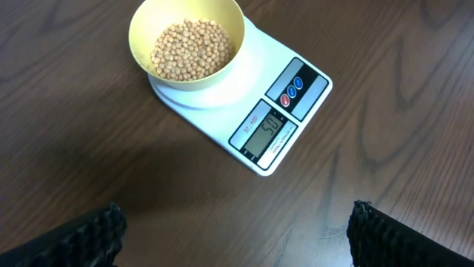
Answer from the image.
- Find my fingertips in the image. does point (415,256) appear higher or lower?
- In the image, point (415,256) appears lower than the fingertips.
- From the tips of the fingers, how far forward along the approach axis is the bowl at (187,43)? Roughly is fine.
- Around 0.23 m forward.
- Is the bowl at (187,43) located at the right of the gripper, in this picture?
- nope
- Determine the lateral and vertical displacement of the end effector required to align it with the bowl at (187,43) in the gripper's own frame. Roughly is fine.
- Go 0.06 m left and 0.04 m up.
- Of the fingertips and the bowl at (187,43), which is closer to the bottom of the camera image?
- The fingertips are nearer the bottom of the camera image than the bowl at (187,43).
